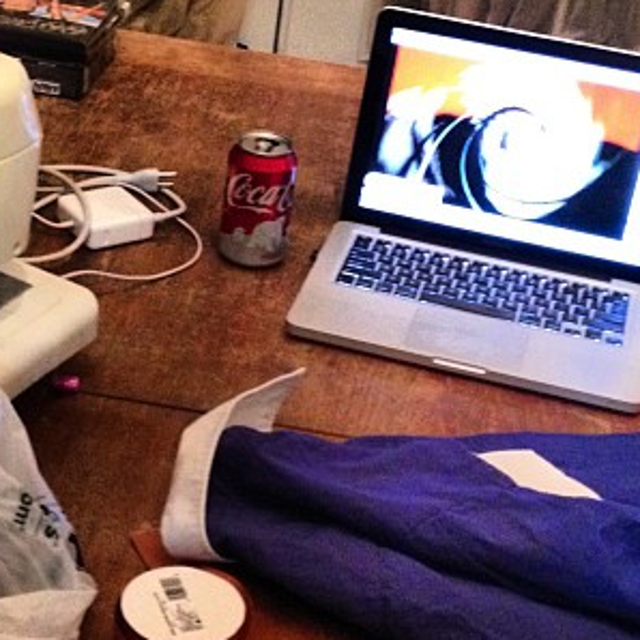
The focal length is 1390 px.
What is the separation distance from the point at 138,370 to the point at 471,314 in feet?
1.20

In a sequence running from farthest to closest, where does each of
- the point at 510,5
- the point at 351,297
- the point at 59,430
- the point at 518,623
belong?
the point at 510,5 > the point at 351,297 > the point at 59,430 > the point at 518,623

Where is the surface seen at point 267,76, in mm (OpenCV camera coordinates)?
(-74, -341, 1966)

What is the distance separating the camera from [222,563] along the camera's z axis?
108 centimetres

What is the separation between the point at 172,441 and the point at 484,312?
0.40 metres

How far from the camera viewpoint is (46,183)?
5.22ft

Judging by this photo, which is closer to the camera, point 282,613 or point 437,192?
point 282,613

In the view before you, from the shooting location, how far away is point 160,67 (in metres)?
1.94

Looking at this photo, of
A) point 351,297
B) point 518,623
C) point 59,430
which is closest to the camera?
point 518,623

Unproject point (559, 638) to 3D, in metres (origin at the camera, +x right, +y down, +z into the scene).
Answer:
(0.17, 0.23, 1.00)

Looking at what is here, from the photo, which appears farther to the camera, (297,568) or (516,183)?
(516,183)

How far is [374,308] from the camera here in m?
1.46

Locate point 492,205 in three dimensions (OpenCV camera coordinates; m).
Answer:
(0.19, -0.13, 1.54)

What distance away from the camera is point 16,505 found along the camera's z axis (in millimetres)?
973

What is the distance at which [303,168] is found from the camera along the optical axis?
1727 millimetres

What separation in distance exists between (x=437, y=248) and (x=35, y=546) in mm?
710

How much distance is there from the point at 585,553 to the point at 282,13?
2503 mm

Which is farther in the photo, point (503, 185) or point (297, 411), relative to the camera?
point (503, 185)

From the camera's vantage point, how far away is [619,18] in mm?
3158

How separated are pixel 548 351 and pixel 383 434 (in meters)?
0.24

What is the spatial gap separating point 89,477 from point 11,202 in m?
0.24

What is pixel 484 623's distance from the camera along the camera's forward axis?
1.01 m

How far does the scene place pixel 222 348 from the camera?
1.38 m
